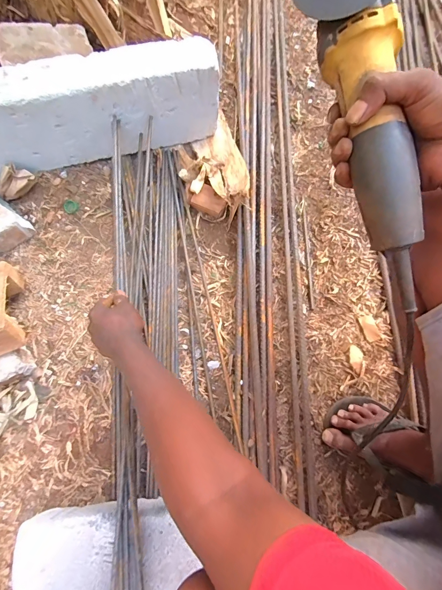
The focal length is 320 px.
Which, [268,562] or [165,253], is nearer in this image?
[268,562]

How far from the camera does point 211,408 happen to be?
0.648 metres

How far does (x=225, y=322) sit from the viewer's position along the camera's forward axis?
2.316 ft

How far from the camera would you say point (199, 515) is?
0.827 feet

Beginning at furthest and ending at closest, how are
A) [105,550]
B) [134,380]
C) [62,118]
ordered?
1. [62,118]
2. [105,550]
3. [134,380]

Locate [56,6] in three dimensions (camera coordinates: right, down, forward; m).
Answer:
(-0.403, -0.706, 0.783)

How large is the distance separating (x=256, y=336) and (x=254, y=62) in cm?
82.4

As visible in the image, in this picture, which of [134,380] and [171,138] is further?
[171,138]

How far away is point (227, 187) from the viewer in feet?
2.469

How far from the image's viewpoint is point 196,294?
733 mm

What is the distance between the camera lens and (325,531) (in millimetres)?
209

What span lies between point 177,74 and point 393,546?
0.860 metres

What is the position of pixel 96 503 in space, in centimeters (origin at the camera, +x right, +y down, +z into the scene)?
(-23.0, 38.5, 58.9)

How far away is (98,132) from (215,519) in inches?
31.97

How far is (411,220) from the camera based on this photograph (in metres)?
0.278

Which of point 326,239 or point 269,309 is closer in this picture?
point 269,309

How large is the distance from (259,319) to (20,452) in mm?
550

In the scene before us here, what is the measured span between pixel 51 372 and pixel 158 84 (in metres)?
0.662

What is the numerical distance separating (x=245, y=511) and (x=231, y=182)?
0.665 m

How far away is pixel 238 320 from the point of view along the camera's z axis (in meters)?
0.689

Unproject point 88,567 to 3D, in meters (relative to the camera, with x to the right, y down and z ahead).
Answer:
(-0.202, 0.415, 0.486)

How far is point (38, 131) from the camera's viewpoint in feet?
2.354

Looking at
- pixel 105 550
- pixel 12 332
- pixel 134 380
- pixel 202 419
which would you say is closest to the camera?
pixel 202 419
